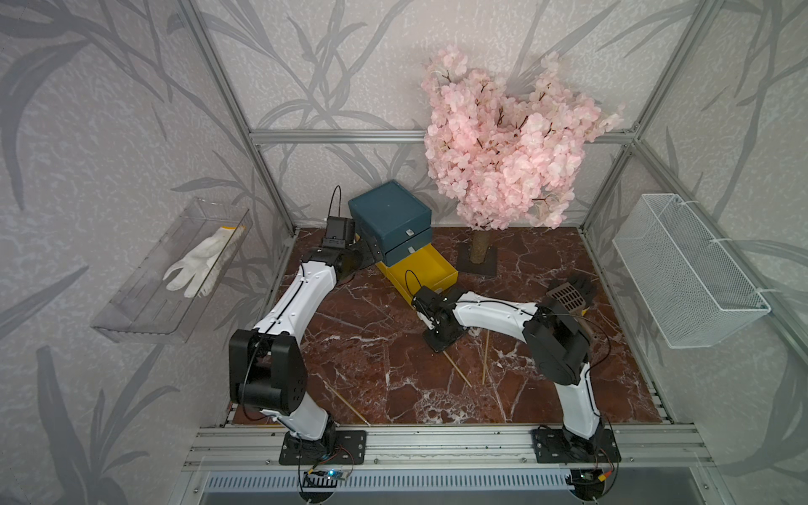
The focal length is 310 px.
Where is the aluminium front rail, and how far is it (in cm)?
(210, 448), 76.3 cm
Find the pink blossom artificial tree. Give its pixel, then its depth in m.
(506, 163), 0.636 m
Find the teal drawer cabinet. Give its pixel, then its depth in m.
(402, 221), 0.935 m
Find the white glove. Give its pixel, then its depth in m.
(200, 269), 0.686 m
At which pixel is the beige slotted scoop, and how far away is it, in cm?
(567, 299), 98.0 cm
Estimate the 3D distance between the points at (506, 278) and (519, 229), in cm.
25.3
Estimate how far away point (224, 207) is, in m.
0.880
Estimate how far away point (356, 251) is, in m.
0.769
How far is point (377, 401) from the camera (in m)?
0.822
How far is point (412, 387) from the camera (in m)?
0.848
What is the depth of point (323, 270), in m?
0.584
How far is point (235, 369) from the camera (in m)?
0.450
